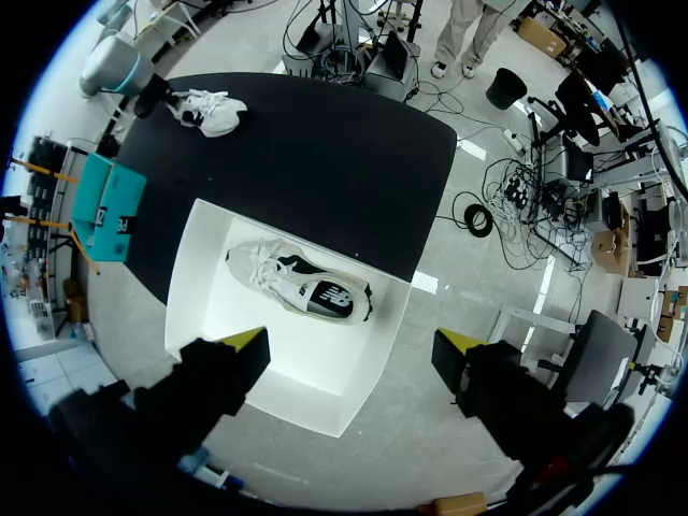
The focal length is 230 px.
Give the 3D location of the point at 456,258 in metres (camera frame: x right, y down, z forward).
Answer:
(0.616, 0.027, 1.190)

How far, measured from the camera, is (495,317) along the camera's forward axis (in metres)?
1.17

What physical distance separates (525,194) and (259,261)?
154.8 cm

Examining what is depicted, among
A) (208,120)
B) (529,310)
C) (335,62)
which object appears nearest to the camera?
(208,120)

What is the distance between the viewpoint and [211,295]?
1.475 ft

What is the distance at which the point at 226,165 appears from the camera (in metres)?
0.46

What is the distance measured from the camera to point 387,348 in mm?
310

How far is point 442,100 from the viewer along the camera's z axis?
1207 millimetres

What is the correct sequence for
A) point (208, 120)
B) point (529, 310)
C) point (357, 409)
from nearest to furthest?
point (357, 409) → point (208, 120) → point (529, 310)

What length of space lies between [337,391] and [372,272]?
28.2cm

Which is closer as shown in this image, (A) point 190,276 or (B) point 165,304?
(A) point 190,276

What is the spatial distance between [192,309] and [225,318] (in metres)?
0.08

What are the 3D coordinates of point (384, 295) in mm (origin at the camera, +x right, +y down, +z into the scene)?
(72, 82, 441)

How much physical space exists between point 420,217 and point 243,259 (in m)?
0.35

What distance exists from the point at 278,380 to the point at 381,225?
1.298 feet

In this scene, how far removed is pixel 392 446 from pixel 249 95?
204.3 centimetres

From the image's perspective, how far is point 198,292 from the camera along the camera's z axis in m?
0.40

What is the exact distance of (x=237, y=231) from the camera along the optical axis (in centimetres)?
45.2

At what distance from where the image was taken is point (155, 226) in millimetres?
465

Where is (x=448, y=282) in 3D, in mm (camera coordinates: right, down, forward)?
(569, 161, 1189)

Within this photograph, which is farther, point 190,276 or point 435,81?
point 435,81

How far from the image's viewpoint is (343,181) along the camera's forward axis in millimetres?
450

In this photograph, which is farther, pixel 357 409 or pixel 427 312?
pixel 427 312
